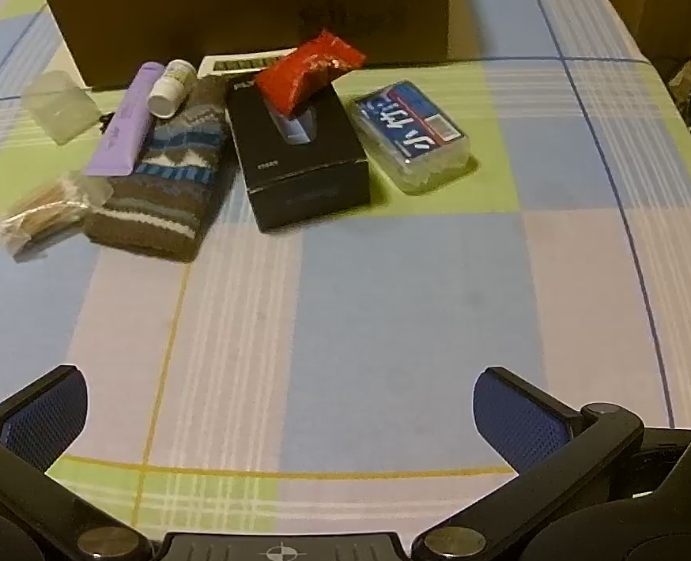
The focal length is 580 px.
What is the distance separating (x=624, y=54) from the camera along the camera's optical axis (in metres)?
0.480

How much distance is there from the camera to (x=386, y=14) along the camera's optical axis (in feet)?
1.450

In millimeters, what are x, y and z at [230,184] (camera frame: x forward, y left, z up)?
(423, 84, 70)

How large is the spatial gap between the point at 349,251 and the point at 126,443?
183 mm

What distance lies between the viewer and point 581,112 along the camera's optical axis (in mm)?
441

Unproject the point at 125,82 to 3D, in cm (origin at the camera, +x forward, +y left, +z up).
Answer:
(50.1, 20.3, 18.3)

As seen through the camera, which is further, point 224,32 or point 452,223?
point 224,32

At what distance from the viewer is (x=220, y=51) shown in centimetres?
47.2

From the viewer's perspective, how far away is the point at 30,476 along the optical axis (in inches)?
2.63

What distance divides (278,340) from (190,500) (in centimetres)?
10.8

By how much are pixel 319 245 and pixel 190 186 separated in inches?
3.87

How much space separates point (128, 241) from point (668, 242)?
0.371 meters

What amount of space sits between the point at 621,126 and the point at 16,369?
1.587 ft

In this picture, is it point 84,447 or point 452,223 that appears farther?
point 452,223

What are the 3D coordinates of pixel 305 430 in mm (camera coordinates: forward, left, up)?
(317, 21, -82)

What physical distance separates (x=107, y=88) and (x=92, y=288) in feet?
0.772

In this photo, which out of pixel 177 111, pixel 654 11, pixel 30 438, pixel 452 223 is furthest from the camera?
pixel 654 11

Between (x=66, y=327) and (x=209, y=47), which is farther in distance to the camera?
(x=209, y=47)

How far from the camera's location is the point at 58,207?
39.5cm

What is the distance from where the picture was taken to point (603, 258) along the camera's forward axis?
0.363 meters

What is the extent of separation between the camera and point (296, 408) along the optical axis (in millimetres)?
324

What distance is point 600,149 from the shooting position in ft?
1.367

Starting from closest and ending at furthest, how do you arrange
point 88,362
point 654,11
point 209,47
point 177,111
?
1. point 88,362
2. point 177,111
3. point 209,47
4. point 654,11
